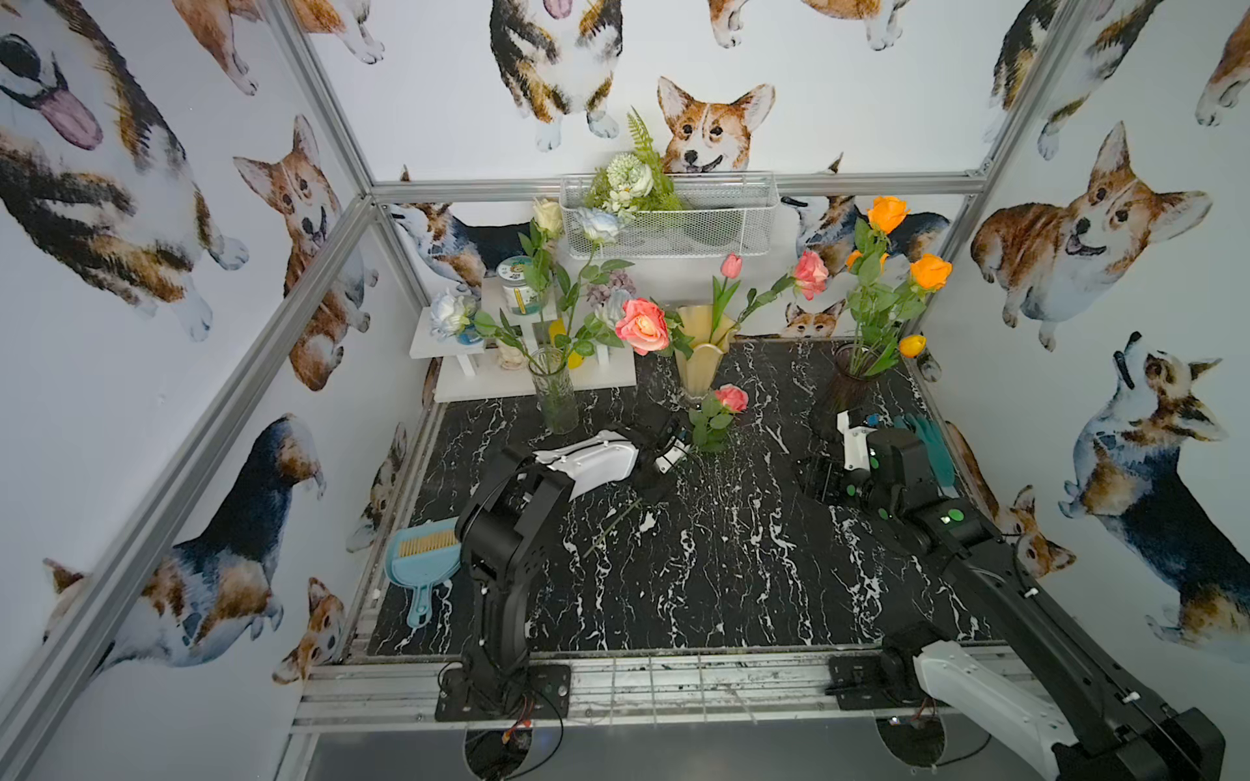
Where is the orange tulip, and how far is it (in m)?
(911, 347), 0.807 m
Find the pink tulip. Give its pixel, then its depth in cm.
(730, 266), 90.5 cm
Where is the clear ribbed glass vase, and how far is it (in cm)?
(560, 410), 101.1 cm
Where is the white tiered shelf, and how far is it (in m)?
(520, 344), 0.916 m
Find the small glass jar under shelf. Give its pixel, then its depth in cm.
(506, 358), 117.4 cm
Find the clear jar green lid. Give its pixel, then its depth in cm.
(518, 295), 93.3 cm
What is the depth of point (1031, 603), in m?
0.474
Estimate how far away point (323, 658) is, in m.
0.811
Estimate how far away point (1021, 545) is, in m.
0.911
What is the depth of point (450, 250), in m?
1.066
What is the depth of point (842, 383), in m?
0.927
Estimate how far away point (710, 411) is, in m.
1.087
